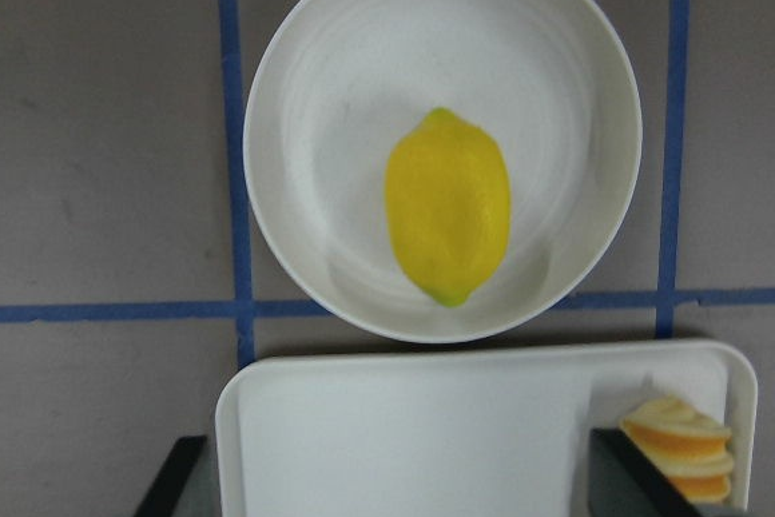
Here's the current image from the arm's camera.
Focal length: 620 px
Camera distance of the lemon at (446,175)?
0.275 meters
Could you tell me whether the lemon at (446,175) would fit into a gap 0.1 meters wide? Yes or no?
yes
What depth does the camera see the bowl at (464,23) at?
0.316 meters
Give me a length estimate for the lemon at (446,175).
0.095 meters
